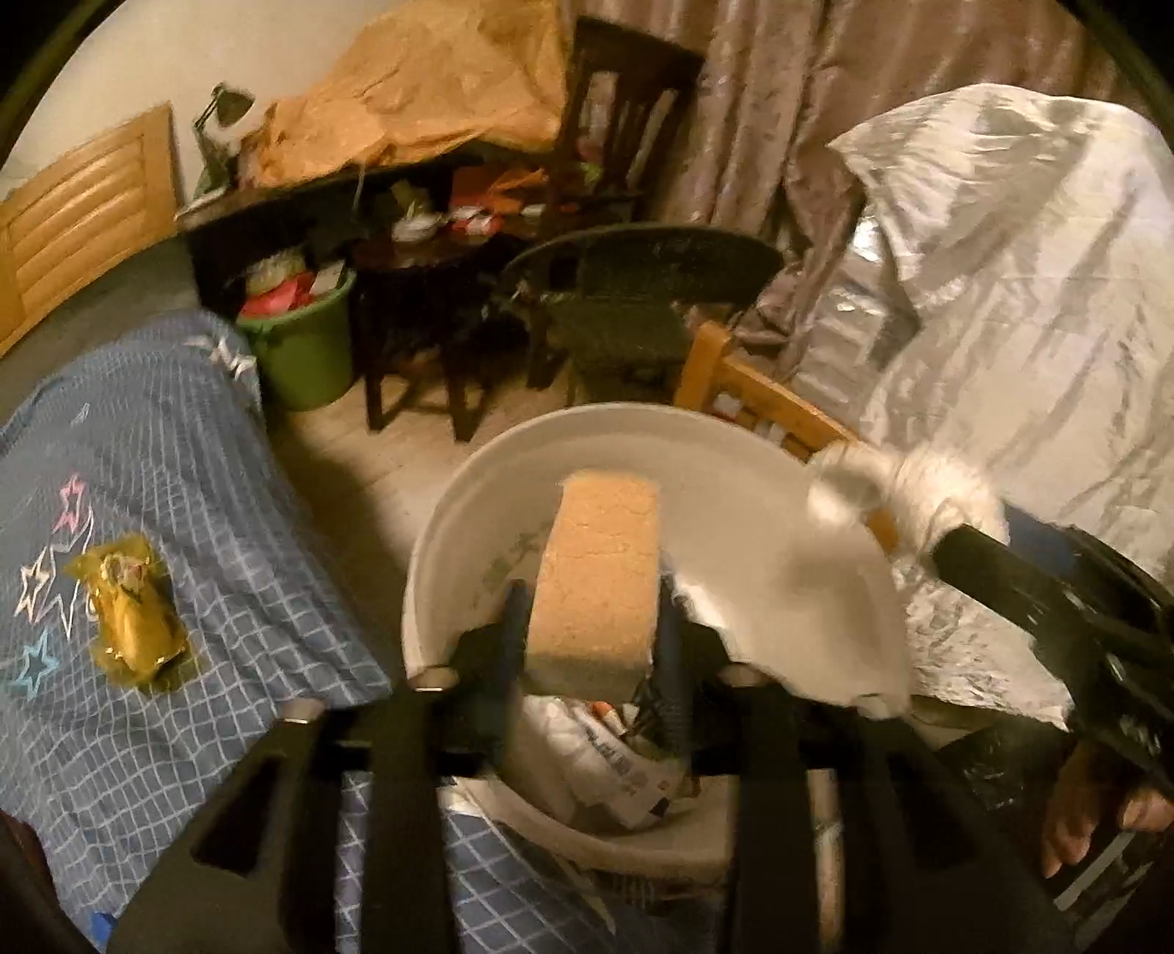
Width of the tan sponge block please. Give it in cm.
Best guess: 2.5 cm.
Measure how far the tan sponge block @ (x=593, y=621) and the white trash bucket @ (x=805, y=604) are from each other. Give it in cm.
Close to 22.6 cm.
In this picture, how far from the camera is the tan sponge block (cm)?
About 8.7 cm.
